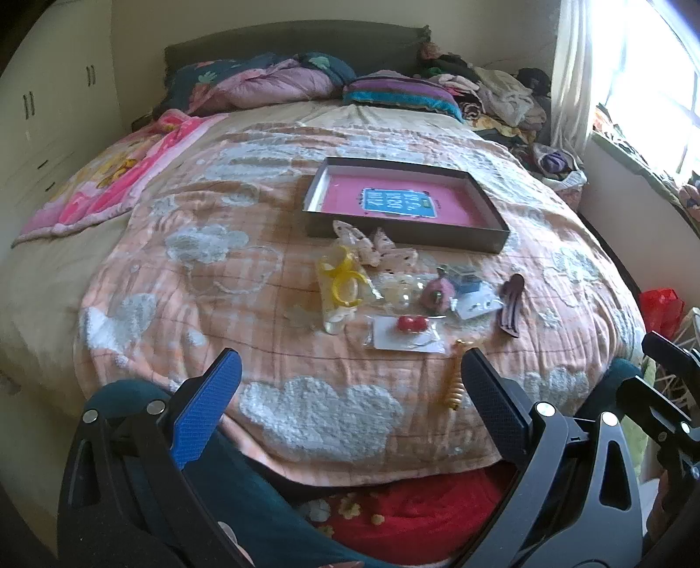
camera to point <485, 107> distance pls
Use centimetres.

138.0

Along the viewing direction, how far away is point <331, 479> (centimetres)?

22.2

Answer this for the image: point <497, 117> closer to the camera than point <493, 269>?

No.

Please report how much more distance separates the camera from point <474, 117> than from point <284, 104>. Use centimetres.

23.9

